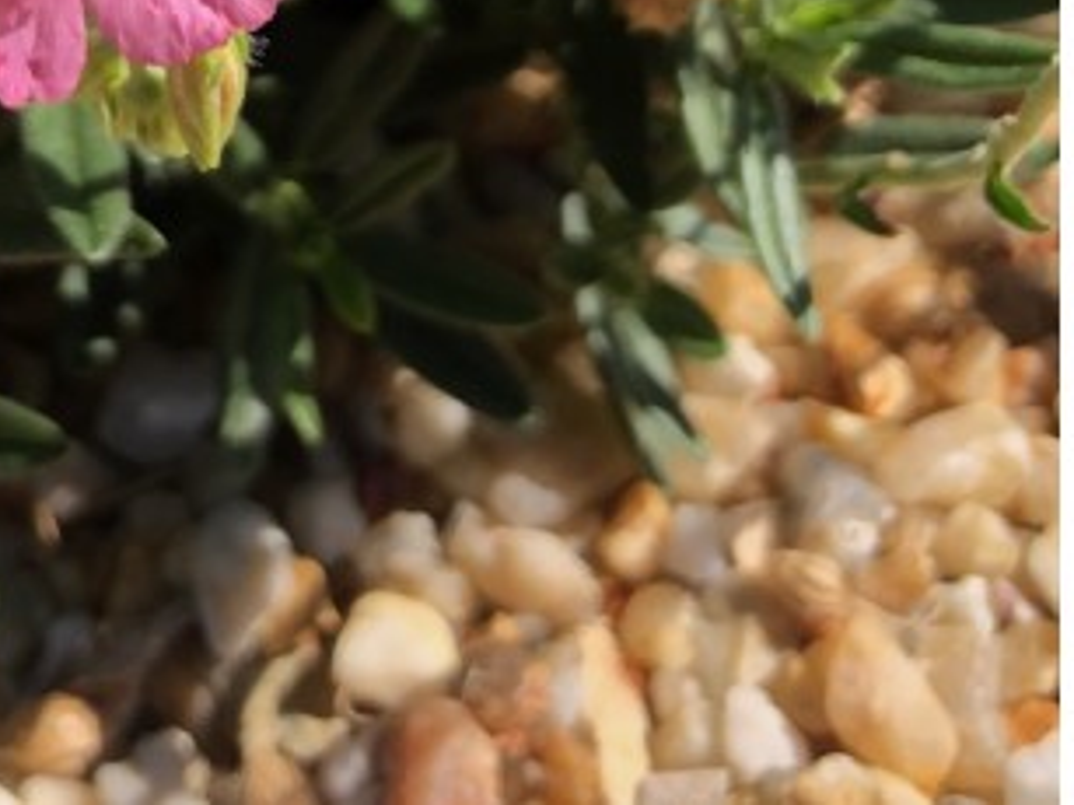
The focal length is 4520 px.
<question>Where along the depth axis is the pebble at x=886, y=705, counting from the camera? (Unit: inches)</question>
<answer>Close to 9.9 in.</answer>
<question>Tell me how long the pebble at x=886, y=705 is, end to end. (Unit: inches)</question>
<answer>Around 0.4 in, longest side.</answer>
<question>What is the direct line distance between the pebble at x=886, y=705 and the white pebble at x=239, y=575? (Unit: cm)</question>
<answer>3.7 cm or so.</answer>
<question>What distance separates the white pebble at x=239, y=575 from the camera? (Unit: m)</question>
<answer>Estimated at 0.257 m.</answer>
